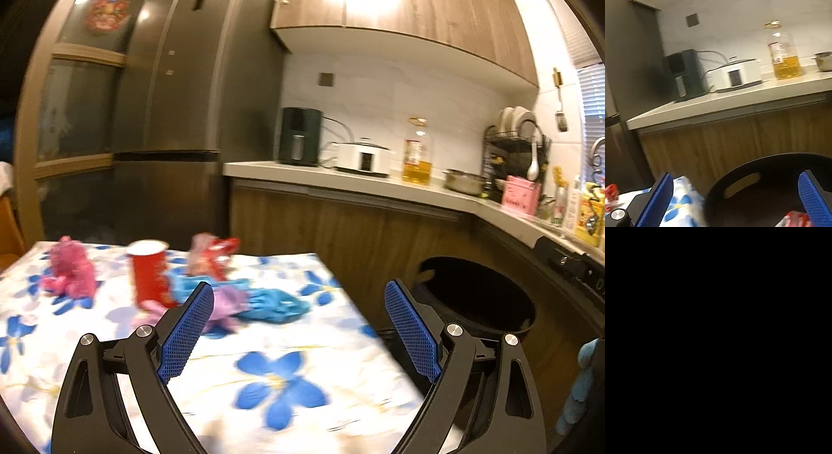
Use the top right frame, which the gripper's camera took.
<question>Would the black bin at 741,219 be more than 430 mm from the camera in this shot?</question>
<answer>Nope.</answer>
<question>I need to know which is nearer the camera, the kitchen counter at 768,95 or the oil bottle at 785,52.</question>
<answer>The kitchen counter.</answer>
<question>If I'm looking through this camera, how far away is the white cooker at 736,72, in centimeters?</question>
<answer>97.9 cm.</answer>
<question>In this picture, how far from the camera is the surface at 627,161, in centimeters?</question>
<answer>87.1 cm.</answer>
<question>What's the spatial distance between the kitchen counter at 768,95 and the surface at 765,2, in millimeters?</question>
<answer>803 mm.</answer>
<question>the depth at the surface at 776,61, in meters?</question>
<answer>1.006 m.</answer>
